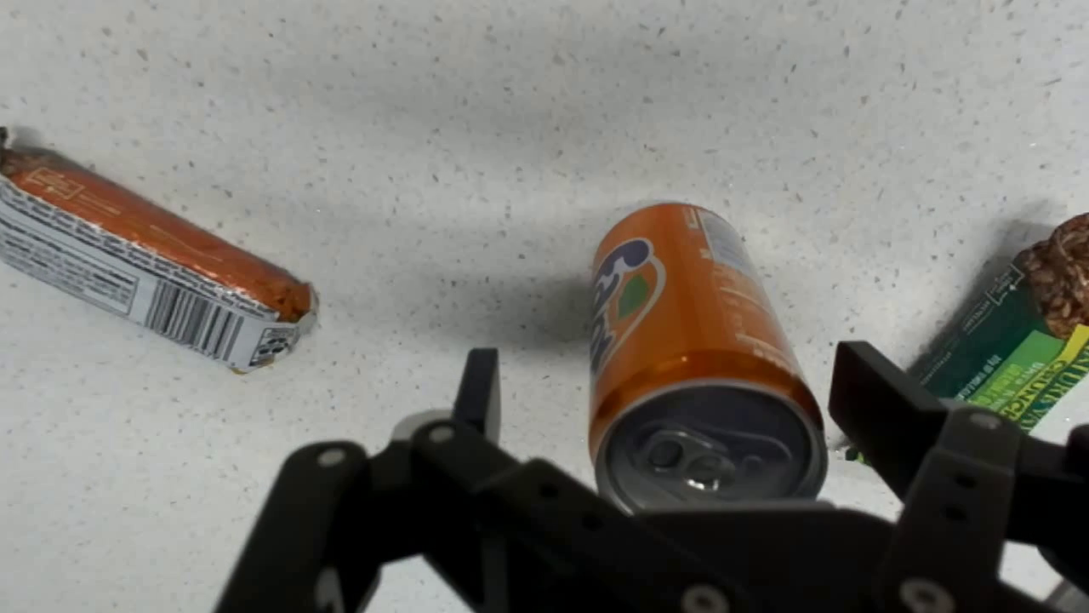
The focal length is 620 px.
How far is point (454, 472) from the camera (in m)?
0.104
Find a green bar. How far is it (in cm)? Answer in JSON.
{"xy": [991, 358], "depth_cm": 21.6}
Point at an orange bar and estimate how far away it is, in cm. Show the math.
Location: (153, 264)
Endpoints: (112, 313), (165, 210)
Size in pixels = sqrt((165 - 112)**2 + (313 - 210)**2) = 116 px
Real size ~ 4.3 cm
Distance from the camera = focal length * real size / size in pixels = 620 * 4.3 / 116 = 23.0 cm
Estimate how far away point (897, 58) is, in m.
0.194
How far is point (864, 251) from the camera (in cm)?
22.4
